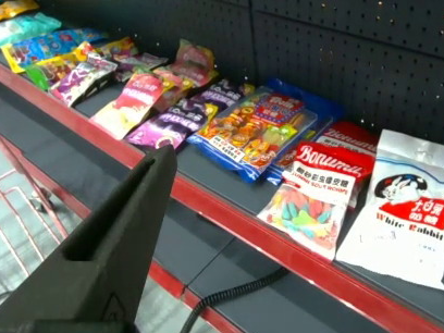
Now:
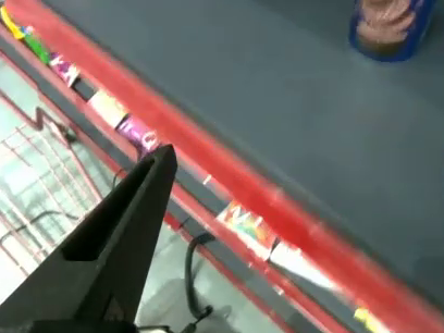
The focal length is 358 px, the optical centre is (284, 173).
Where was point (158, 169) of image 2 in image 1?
on the gripper
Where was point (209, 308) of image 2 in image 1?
out of view
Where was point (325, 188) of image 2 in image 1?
out of view
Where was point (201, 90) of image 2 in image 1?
out of view
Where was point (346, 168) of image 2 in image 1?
out of view
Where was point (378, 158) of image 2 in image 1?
out of view
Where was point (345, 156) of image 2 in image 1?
out of view
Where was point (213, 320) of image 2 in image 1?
out of view
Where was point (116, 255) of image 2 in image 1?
on the gripper
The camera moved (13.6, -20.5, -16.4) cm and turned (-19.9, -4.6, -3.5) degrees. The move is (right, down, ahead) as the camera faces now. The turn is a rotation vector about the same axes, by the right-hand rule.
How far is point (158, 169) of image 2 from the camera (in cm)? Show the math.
In image 1: it moves with the camera, so can't triangulate
Depth by eye: about 10.9 cm
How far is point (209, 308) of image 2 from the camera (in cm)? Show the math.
In image 1: out of view, so can't triangulate
Depth by eye: about 108.9 cm
